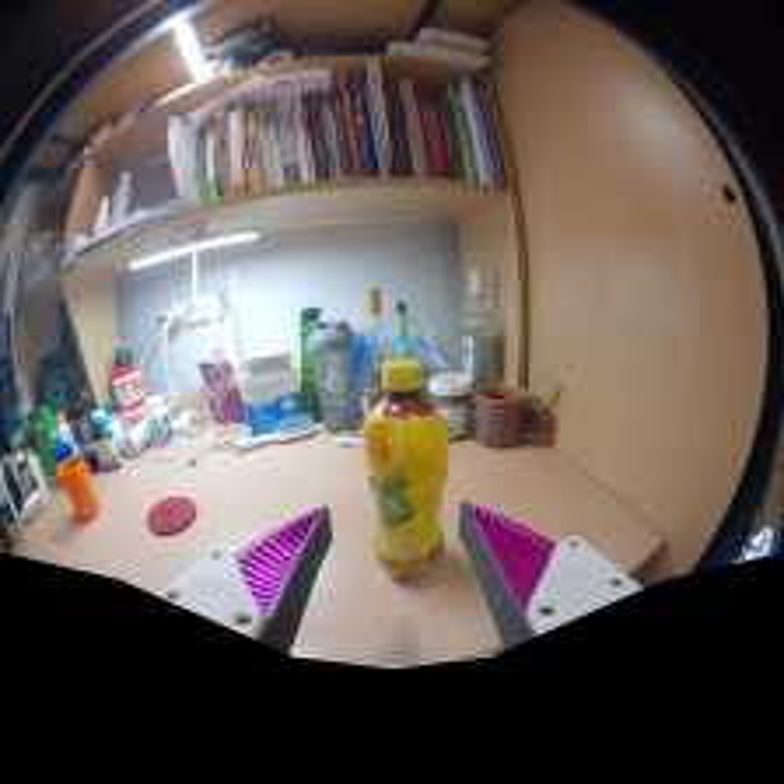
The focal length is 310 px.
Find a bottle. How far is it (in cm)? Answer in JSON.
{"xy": [404, 439], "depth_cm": 21.3}
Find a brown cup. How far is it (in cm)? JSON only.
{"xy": [509, 418], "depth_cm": 50.0}
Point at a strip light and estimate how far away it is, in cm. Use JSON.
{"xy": [243, 236], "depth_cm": 48.3}
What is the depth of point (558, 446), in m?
0.484
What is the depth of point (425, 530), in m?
0.241
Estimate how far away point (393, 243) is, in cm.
78.8
